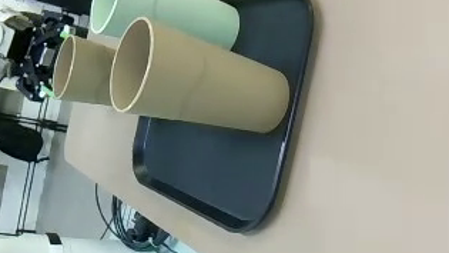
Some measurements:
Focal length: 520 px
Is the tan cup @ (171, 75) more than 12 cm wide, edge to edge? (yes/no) No
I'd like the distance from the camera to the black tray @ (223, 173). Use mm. 579 mm
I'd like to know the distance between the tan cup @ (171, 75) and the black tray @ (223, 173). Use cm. 18.7 cm
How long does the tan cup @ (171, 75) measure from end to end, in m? 0.172 m
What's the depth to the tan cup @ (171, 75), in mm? 423 mm
